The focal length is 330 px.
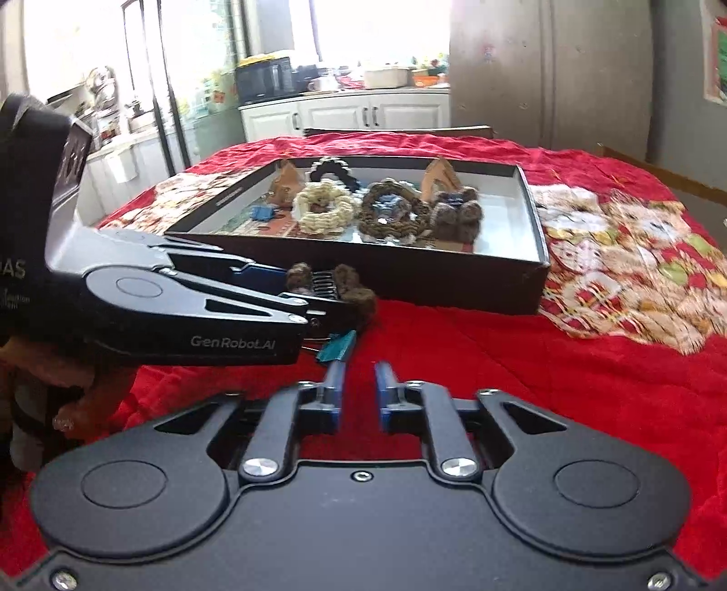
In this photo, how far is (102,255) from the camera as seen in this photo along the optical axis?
108 mm

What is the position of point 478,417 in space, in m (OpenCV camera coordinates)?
(0.032, 0.036, 0.083)

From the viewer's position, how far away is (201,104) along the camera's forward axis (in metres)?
1.827

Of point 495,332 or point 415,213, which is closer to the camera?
point 495,332

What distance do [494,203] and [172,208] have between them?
0.449 m

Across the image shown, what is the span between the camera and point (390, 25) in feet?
5.649

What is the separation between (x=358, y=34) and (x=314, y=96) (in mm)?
659

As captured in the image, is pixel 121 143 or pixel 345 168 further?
pixel 121 143

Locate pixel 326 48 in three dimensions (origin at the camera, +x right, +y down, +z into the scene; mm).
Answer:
(-240, -1663, 1949)

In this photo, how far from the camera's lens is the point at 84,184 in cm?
256.2

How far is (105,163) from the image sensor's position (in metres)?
2.437

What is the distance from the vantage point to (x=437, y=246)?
0.907 feet

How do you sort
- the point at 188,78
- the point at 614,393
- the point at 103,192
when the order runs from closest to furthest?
the point at 614,393 < the point at 188,78 < the point at 103,192

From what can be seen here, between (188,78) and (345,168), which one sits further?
(188,78)

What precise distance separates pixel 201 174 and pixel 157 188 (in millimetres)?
96

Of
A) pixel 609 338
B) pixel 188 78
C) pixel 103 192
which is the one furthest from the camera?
pixel 103 192

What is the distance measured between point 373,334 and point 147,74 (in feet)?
6.655

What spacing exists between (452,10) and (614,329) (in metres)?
1.395

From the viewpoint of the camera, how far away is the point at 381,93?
1.627 meters

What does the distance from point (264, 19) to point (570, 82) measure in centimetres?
208.8

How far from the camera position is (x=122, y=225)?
430 millimetres

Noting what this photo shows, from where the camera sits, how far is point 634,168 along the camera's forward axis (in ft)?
1.464

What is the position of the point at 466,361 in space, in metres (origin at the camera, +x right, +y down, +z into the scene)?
(0.059, 0.043, 0.181)
